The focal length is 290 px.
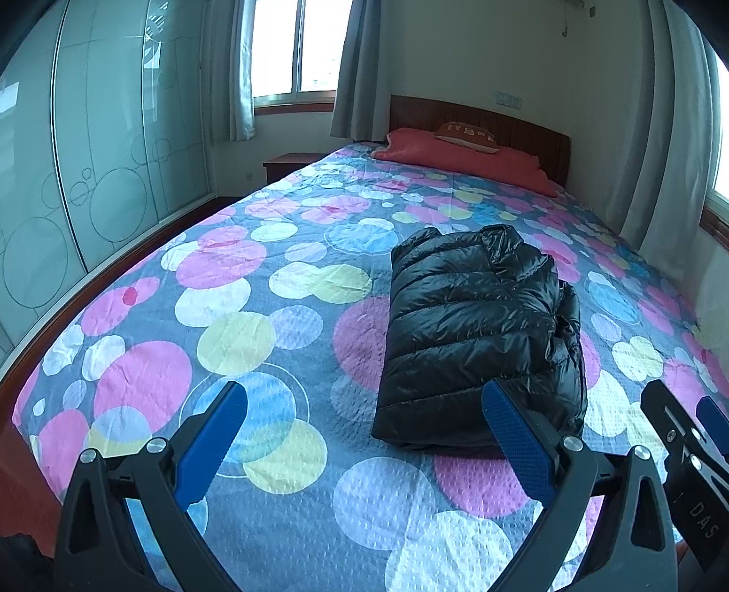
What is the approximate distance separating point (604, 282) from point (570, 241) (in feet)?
0.721

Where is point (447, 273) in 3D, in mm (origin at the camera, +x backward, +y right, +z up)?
(-321, 96, 26)

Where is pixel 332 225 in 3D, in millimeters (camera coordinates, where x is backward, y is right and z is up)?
(-627, -71, 158)

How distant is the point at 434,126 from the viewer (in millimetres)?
1558

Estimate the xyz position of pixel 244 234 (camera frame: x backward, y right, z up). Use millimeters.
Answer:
(-572, -257, 134)

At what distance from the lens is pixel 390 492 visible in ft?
0.674

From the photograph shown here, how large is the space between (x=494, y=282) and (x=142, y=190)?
2.233m

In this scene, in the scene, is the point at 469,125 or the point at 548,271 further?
the point at 469,125

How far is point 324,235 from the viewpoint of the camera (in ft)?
1.898

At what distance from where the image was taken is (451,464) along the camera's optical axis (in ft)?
0.755

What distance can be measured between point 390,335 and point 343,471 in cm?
14.4

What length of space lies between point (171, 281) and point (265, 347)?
244 millimetres

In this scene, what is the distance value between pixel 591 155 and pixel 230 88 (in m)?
2.446

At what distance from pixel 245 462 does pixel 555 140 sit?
6.984ft

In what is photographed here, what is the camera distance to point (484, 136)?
1.276m

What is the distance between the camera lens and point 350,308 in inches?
15.71

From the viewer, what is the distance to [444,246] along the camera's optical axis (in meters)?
0.364

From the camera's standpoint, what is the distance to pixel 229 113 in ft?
5.665

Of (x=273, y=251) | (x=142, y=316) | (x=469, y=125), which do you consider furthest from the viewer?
(x=469, y=125)

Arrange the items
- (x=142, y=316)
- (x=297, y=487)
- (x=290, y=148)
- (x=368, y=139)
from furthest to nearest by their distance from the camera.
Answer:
(x=290, y=148) → (x=368, y=139) → (x=142, y=316) → (x=297, y=487)

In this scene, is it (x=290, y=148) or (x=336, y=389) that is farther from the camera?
(x=290, y=148)

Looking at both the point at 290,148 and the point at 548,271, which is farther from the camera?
the point at 290,148

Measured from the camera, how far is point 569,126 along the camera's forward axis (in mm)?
1316
